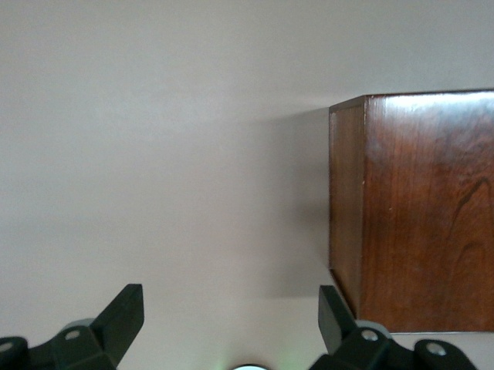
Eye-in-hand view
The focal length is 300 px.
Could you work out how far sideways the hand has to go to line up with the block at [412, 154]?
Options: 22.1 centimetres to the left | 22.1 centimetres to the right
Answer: 22.1 centimetres to the right
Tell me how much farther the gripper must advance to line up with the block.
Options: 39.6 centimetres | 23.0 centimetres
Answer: 23.0 centimetres
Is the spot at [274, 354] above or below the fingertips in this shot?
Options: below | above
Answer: below
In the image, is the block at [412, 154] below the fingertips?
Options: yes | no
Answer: no
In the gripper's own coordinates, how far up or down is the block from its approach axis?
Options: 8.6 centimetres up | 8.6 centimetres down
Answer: 8.6 centimetres up
